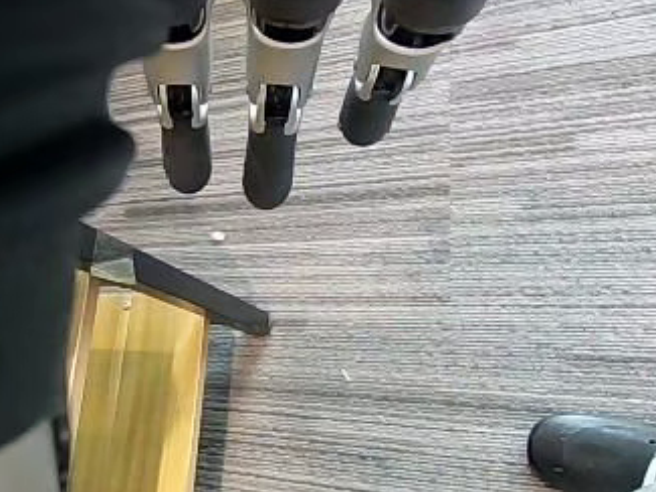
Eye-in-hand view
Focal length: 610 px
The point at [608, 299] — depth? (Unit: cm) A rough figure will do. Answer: 56 cm
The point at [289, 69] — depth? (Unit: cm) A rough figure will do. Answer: 13 cm
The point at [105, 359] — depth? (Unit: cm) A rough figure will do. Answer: 55 cm
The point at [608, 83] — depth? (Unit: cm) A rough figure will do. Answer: 61 cm
